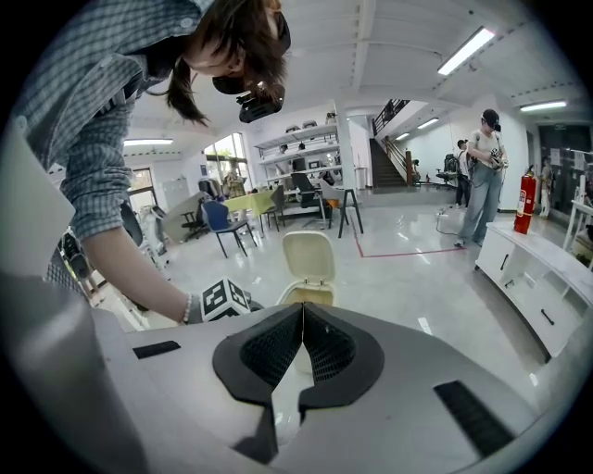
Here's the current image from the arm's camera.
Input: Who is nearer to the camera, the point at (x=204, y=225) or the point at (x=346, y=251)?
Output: The point at (x=346, y=251).
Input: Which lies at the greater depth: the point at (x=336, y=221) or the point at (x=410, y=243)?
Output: The point at (x=336, y=221).
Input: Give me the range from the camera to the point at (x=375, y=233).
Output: ~1.81 m.
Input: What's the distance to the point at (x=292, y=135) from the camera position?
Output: ~2.56 m.
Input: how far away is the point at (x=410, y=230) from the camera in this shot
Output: ~1.69 m.
